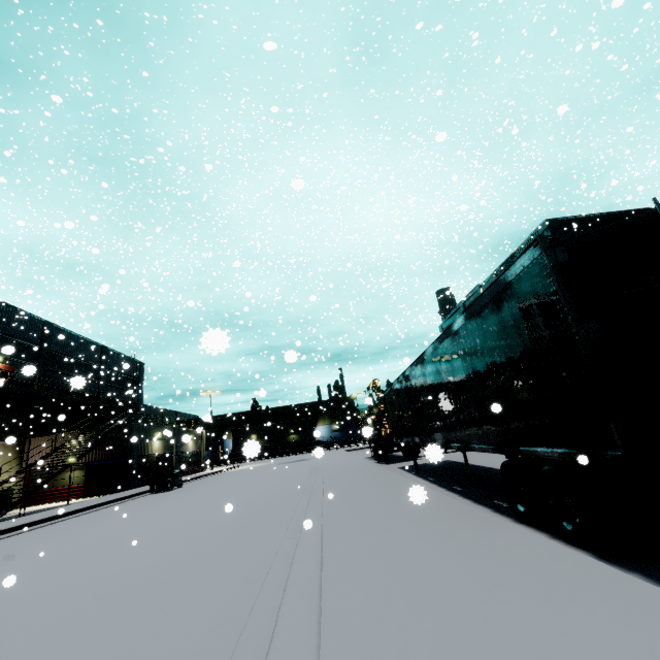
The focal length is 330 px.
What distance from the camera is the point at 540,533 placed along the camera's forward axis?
16.9 feet

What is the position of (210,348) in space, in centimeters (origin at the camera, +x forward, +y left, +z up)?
(187, 68, -10)

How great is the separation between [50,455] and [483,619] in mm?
27942

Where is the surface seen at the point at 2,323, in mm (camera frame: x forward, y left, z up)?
(25344, 25146, 515)

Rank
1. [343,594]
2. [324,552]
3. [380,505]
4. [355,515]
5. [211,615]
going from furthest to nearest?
[380,505] > [355,515] > [324,552] > [211,615] > [343,594]

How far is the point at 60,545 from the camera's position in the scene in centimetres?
890

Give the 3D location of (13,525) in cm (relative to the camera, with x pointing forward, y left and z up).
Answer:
(1239, 1187, -734)

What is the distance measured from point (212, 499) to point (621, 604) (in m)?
14.5

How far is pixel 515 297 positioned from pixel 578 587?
3.67m

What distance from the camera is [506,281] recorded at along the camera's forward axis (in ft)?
17.2

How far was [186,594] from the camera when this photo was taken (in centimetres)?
427

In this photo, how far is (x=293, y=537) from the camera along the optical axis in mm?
5930

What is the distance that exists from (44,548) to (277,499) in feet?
20.7

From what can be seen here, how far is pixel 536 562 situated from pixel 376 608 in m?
1.62

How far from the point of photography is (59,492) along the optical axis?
25.1 m

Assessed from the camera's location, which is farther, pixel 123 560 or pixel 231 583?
pixel 123 560

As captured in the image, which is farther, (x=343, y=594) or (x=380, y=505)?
(x=380, y=505)

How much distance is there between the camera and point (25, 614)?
4449 millimetres

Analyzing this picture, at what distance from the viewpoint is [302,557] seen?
411cm

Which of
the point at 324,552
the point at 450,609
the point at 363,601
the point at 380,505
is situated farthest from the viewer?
the point at 380,505

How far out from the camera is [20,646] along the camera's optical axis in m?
3.55

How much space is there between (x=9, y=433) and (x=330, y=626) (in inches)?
1227

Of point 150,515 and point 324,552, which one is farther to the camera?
point 150,515
